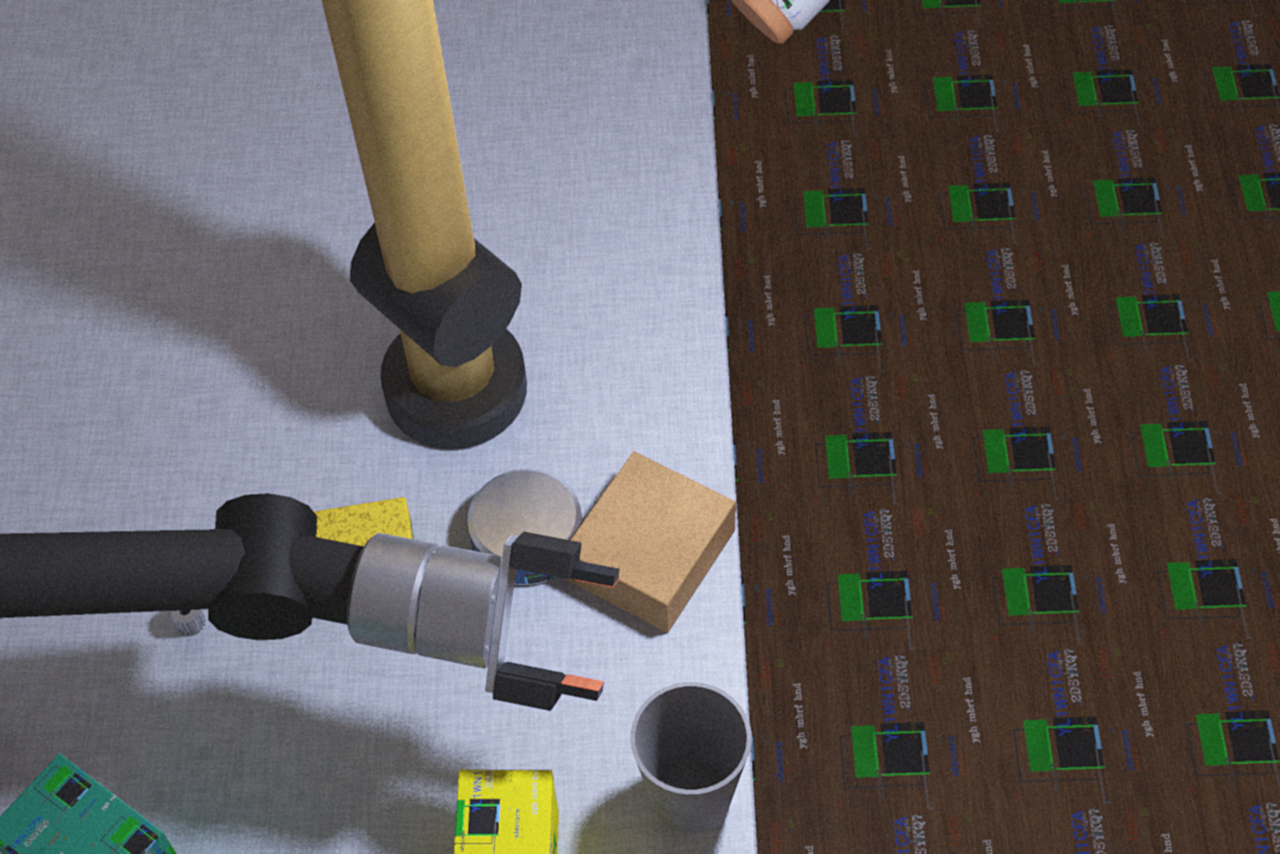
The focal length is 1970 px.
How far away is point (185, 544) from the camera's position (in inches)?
49.18

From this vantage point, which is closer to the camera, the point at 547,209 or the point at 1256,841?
the point at 547,209

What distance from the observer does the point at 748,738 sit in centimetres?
128.8

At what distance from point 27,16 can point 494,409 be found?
2.108 feet

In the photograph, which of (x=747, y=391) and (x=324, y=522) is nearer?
(x=324, y=522)

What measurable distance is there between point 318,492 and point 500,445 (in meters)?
0.145

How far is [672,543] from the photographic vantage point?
143.1cm

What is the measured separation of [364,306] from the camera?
5.285 ft

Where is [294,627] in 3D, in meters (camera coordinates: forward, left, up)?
(1.292, 0.227, -0.132)

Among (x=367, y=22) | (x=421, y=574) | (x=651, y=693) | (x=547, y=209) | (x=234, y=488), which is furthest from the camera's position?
(x=547, y=209)

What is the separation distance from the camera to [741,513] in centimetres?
241.7

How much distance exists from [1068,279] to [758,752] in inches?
31.14

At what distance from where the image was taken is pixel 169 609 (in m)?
1.254

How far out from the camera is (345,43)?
1191 mm

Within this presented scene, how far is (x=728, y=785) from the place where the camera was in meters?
1.281

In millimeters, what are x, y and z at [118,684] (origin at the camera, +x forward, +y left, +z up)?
(1433, 380, -188)

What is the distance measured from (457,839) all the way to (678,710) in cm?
17.1
